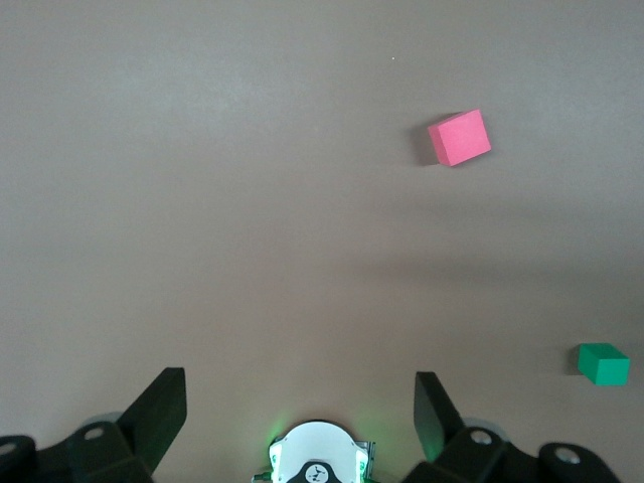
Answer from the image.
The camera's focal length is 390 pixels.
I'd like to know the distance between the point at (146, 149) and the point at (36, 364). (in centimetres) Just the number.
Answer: 46.7
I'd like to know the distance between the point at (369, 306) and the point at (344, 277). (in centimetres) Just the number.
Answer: 6.8
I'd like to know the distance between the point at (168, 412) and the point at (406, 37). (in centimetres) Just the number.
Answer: 57.9
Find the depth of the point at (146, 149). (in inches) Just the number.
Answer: 24.1
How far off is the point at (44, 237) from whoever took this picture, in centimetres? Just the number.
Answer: 65.6
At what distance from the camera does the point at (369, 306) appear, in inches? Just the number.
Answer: 26.3
